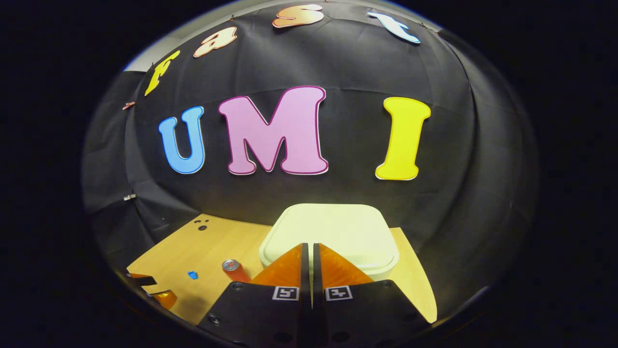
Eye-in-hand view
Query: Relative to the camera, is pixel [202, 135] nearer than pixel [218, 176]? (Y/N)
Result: Y.
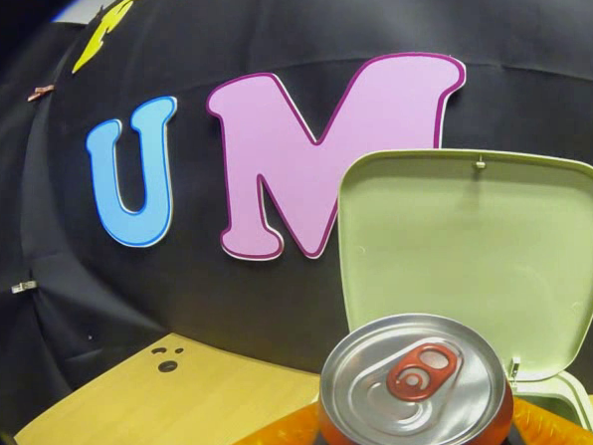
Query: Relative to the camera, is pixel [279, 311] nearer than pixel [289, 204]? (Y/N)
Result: N.
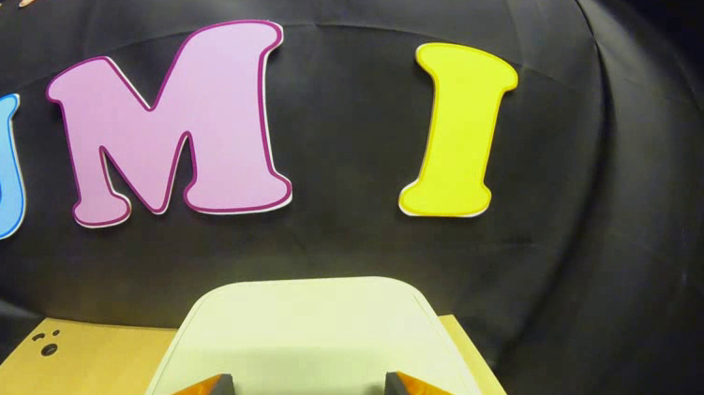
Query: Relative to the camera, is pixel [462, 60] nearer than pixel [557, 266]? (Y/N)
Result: Y.
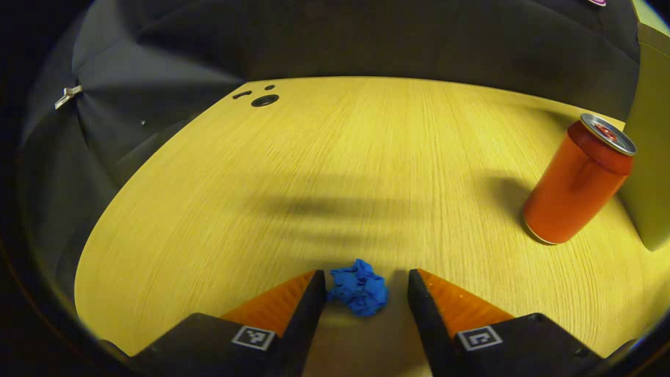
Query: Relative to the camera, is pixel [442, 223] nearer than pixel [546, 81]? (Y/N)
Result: Y.
